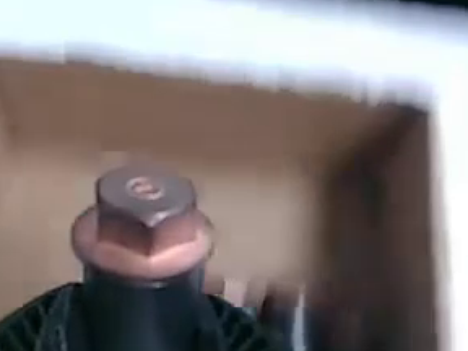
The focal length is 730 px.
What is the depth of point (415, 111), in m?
0.23
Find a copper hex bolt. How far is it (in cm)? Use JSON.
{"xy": [143, 231], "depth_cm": 11.1}
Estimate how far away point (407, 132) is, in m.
0.23
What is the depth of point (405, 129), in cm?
23.4
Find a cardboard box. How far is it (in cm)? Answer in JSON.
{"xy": [312, 179], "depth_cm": 26.5}
